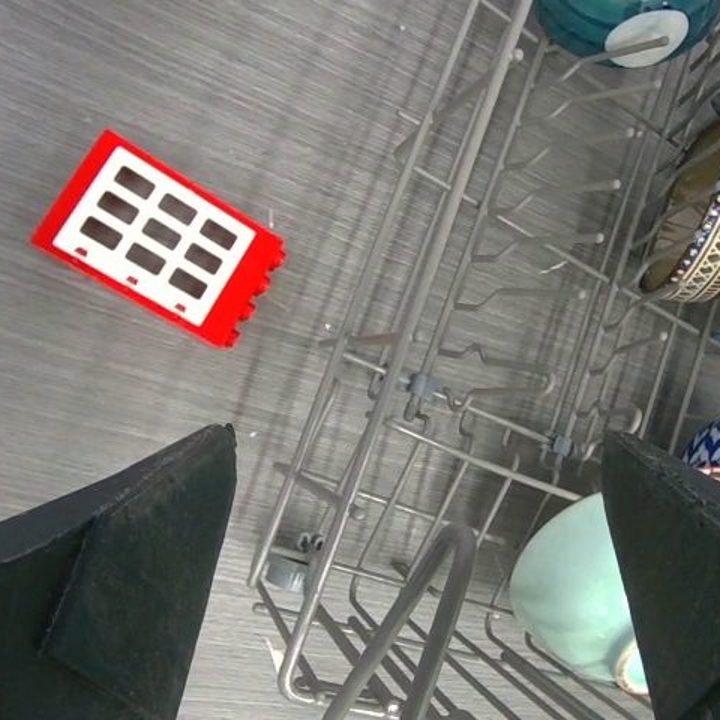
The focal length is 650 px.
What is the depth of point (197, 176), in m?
0.343
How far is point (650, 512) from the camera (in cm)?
11.6
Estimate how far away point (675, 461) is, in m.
0.117
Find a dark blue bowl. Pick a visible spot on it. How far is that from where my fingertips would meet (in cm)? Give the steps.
Where the fingertips would meet: at (416, 442), depth: about 14.9 cm
Dark blue bowl: at (606, 30), depth: about 33.3 cm
Ahead = object depth - fingertip depth = 33.3 - 14.9 = 18.4 cm
Right of the fingertips: about 9.5 cm
Down from the fingertips: about -19.0 cm
Total distance = sqrt(ahead^2 + right^2 + down^2) = sqrt(18.4^2 + 9.5^2 + (-19.0)^2) = 28.1 cm
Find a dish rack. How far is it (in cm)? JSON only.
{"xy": [504, 351], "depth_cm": 41.7}
